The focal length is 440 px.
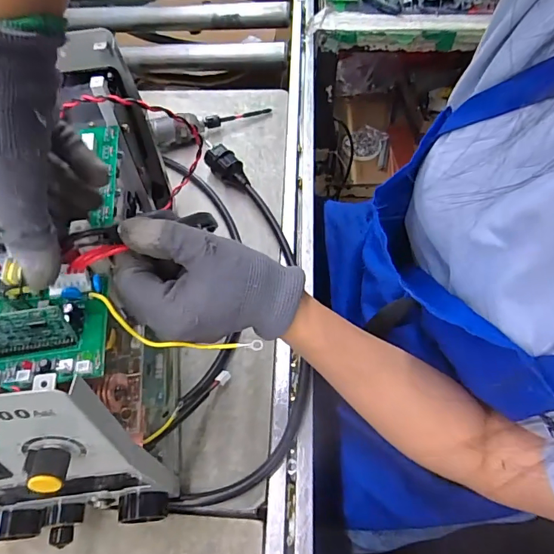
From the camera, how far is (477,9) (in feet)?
2.52

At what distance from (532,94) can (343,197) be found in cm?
90.2

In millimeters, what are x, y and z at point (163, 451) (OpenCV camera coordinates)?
(-105, 160, 411)

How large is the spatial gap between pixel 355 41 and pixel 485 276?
2.130 ft

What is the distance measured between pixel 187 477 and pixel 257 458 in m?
0.07

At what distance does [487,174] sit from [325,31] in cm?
62.1

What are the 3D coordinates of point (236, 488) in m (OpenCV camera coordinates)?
(-0.036, 0.186, 0.399)

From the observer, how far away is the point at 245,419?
43.8 cm

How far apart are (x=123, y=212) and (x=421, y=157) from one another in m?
0.27

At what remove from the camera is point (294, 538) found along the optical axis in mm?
394

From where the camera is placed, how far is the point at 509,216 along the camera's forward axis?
0.814 ft

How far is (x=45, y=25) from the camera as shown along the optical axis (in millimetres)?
191

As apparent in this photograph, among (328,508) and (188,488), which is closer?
(188,488)

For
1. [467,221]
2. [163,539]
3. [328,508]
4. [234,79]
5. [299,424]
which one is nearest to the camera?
[467,221]

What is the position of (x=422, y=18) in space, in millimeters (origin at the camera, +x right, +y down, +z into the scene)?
(256, -455, 757)

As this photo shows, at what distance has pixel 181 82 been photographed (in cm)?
103.1

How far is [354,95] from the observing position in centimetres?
118.2

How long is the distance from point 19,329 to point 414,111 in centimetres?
116.4

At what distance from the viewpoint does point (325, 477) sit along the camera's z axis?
0.52 meters

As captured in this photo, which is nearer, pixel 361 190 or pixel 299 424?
pixel 299 424

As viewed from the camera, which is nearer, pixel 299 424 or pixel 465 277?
pixel 465 277

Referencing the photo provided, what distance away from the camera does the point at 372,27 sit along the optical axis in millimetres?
755

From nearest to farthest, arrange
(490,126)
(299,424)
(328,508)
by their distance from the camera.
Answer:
1. (490,126)
2. (299,424)
3. (328,508)
